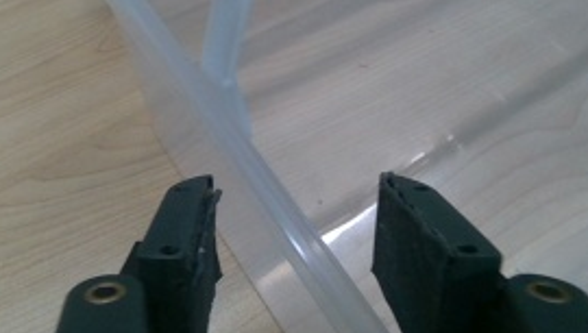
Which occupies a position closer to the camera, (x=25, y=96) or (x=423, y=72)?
(x=25, y=96)

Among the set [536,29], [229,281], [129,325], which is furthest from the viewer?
[536,29]

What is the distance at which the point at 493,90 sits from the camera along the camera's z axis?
24.0 centimetres

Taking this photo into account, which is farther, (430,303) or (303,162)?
(303,162)

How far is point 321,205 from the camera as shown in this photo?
0.199 metres

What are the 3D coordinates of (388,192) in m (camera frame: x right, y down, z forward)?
(0.019, 0.005, 0.099)

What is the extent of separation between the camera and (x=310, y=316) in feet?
0.576

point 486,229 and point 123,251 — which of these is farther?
point 486,229

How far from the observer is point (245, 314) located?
0.173m

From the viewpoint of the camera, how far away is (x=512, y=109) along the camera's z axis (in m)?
0.235

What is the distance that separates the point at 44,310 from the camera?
0.164 metres

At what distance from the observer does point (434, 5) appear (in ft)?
0.870

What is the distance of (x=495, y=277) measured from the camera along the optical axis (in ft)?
0.248

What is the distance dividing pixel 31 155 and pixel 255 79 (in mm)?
107

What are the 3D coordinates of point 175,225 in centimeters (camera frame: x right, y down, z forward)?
(-2.1, 1.0, 8.0)

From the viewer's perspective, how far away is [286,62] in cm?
23.4

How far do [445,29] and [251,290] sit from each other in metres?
0.171

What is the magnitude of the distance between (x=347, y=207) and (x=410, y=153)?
41 mm

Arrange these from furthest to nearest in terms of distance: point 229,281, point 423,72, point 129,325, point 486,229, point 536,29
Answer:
1. point 536,29
2. point 423,72
3. point 486,229
4. point 229,281
5. point 129,325

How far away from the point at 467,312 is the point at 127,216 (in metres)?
0.144

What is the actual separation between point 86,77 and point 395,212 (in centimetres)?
17.7

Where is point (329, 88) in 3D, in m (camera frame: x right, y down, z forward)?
(0.016, -0.037, 0.229)

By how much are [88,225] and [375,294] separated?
0.117 meters
